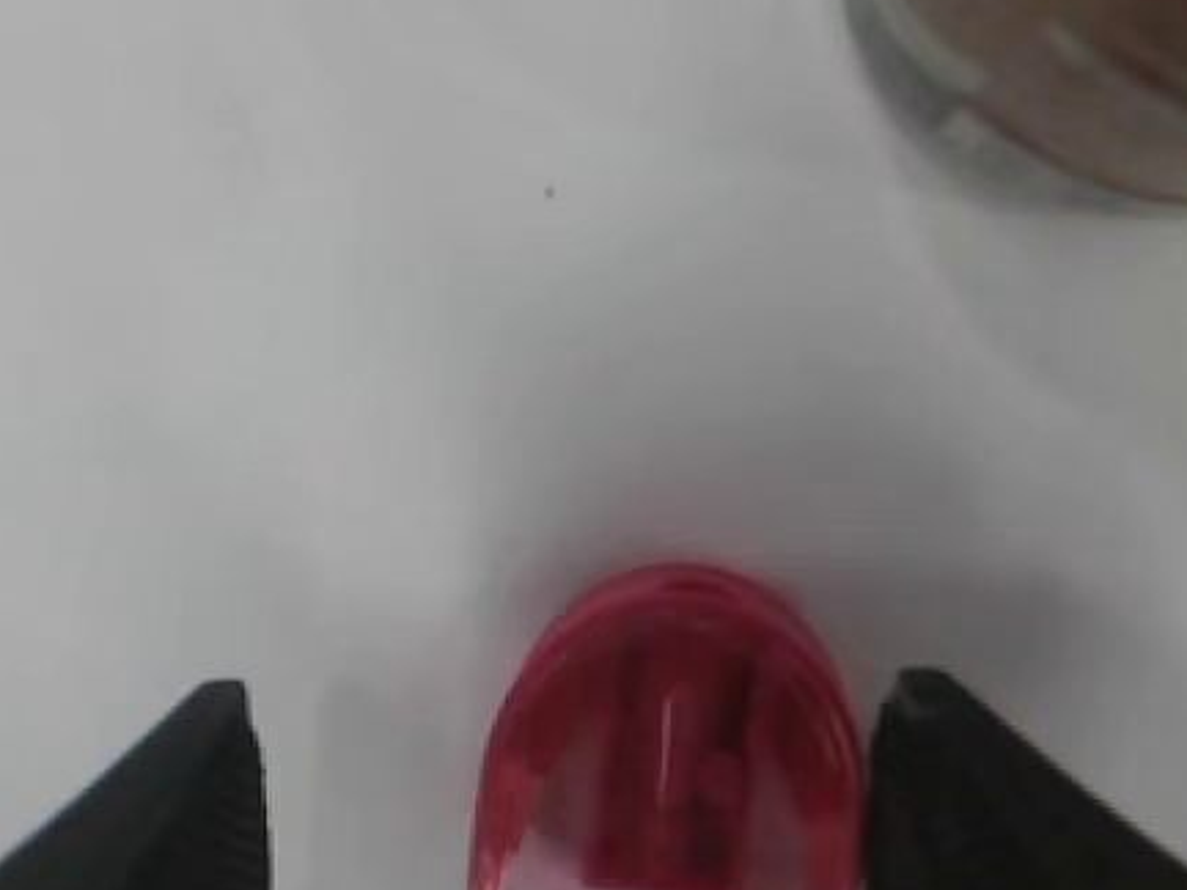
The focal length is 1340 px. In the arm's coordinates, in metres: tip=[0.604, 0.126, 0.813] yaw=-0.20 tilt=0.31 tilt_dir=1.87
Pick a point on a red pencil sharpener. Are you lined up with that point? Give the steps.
Red pencil sharpener: at (671, 784)
Spot straight below the gripper: (565, 697)
Gap right in the image ≈ 0.010 m
Gap up in the image ≈ -0.007 m
Image right, in the arm's axes = (cos(yaw), sin(yaw)) = (cos(-0.20), sin(-0.20)) = (0.980, -0.199)
Image up, in the arm's axes = (-sin(yaw), cos(yaw)) = (0.199, 0.980)
Move = gap right × image right + gap up × image up = 0.010 × (0.980, -0.199) + (-0.007) × (0.199, 0.980) = (0.008, -0.009) m
New position = tip + move = (0.604, 0.126) + (0.008, -0.009) = (0.612, 0.117) m
Distance to move = √(0.008² + (-0.009)²) = 0.012 m
Lined up (within 0.02 m)? 0.012 < 0.02, so yes
